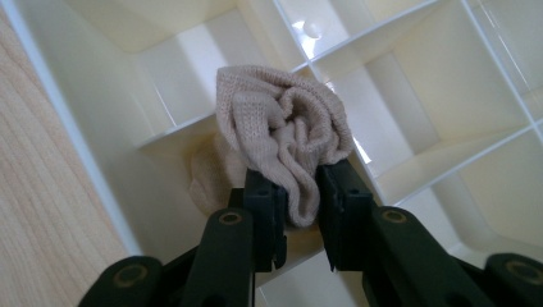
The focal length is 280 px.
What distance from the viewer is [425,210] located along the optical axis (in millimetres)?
143

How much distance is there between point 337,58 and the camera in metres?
0.108

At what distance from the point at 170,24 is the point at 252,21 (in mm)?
39

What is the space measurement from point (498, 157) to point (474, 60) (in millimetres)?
43

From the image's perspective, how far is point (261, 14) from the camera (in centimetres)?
11.8

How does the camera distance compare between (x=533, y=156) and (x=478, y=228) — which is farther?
(x=478, y=228)

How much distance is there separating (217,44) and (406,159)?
115 mm

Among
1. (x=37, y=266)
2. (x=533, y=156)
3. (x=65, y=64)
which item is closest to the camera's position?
(x=65, y=64)

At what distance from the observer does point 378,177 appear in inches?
5.58

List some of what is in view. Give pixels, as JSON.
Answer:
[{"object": "bunched beige knitted cloth", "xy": [286, 137]}]

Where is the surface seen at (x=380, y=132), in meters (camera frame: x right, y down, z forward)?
(0.057, -0.011, 0.145)

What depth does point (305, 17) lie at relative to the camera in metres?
0.147

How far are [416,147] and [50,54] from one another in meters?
0.153

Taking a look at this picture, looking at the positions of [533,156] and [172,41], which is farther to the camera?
[172,41]

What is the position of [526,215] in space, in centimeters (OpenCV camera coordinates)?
(11.1, 2.7, 12.0)

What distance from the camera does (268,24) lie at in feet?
0.383

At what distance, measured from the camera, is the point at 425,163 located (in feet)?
0.401

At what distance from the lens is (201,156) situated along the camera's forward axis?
112mm
